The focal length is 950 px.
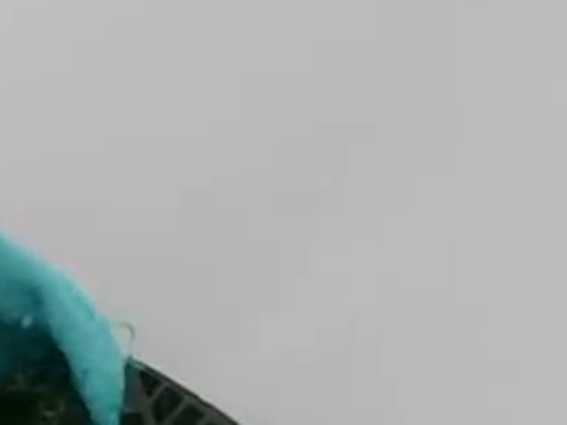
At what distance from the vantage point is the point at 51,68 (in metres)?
0.586

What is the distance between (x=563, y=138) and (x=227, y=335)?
0.920 ft

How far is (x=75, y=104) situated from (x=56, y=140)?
0.028m

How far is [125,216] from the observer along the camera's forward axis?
2.158 ft

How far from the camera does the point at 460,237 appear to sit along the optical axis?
0.641 meters

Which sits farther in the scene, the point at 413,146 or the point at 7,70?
the point at 413,146

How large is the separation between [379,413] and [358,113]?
0.200 metres

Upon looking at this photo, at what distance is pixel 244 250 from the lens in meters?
0.698

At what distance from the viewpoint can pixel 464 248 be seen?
63.5 cm

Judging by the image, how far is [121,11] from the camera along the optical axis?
1.905 ft

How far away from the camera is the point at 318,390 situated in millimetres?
664

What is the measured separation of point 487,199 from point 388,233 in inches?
3.02

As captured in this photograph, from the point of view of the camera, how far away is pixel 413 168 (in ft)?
2.221

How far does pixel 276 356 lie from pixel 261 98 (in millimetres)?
194

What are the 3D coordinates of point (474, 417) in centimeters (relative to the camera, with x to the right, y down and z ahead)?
(11.4, 12.3, 59.3)

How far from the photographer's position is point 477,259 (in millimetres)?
627

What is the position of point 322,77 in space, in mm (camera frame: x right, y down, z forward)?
(26, -90, 641)

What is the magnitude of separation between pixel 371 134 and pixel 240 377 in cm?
20.6

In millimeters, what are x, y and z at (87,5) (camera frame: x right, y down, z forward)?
(-119, -126, 571)
